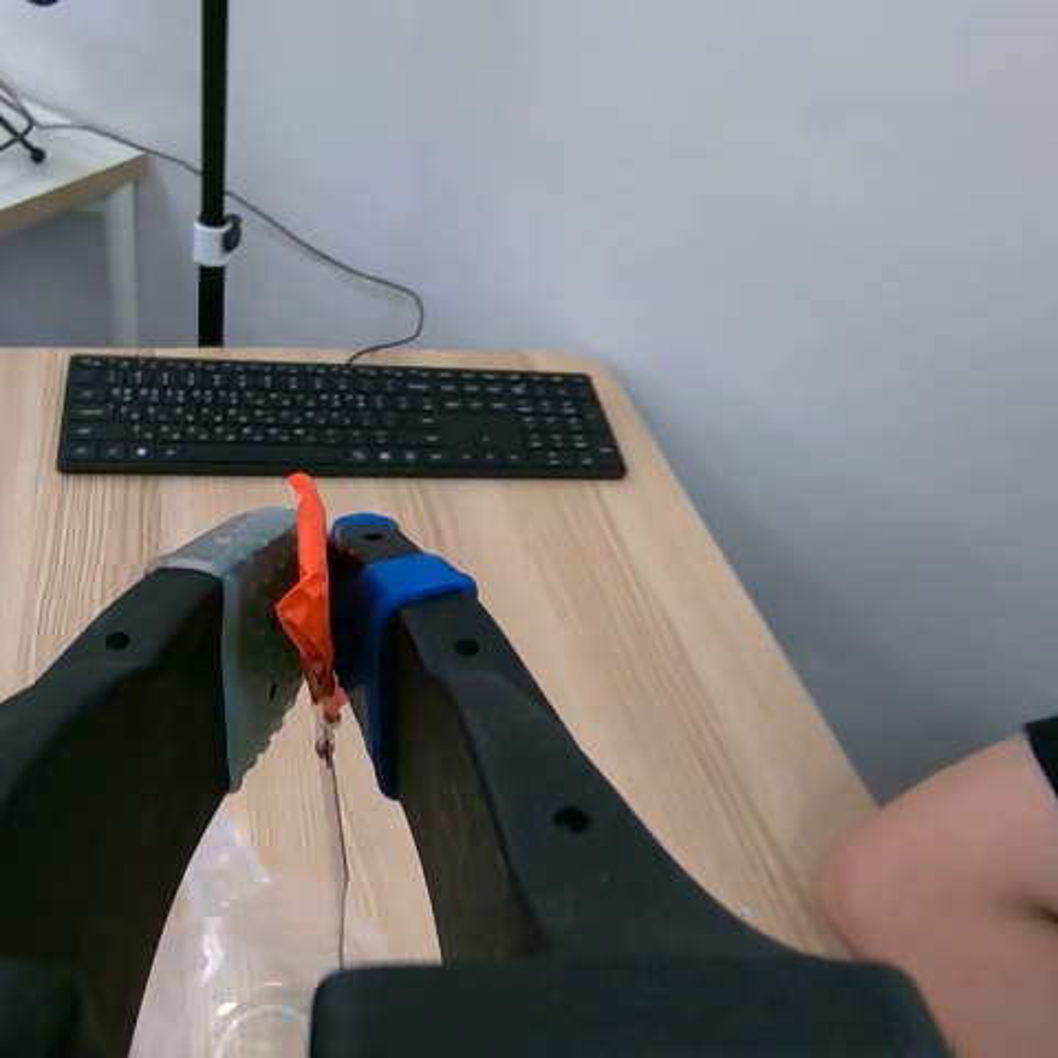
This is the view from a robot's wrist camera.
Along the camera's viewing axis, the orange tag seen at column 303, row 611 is 11 centimetres out.
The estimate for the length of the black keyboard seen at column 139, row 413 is 41 centimetres.
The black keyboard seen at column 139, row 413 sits 61 centimetres from the camera.
